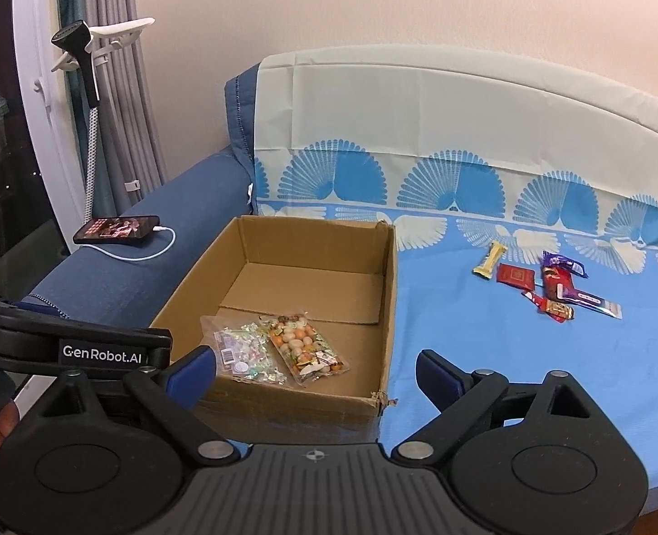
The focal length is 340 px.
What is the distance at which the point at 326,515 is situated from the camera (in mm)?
41

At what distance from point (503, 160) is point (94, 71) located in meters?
1.065

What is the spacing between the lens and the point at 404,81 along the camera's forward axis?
691 mm

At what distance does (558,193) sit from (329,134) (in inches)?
23.50

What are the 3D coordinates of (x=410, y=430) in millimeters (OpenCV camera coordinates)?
(104, 204, 383)

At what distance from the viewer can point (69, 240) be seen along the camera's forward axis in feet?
3.245

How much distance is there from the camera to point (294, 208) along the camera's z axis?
85.9 centimetres

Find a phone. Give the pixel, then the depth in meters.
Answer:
[116,230], 0.492 meters

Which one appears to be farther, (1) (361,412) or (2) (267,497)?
(1) (361,412)

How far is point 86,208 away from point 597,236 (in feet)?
4.569

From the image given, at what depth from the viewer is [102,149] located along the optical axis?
2.600ft

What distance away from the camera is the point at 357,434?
0.318 metres

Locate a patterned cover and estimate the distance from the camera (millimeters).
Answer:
(456,158), 737 millimeters

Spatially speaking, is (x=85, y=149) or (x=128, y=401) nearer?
(x=128, y=401)

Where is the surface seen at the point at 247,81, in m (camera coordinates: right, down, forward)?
(-0.202, -0.472, 0.754)

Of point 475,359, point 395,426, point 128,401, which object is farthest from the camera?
point 475,359

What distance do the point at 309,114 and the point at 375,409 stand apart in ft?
2.275

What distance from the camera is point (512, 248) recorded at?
2.258ft

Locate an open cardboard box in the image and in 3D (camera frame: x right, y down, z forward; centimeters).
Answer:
(390, 294), at (7.9, 3.5, 43.0)

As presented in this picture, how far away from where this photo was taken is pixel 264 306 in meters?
0.545
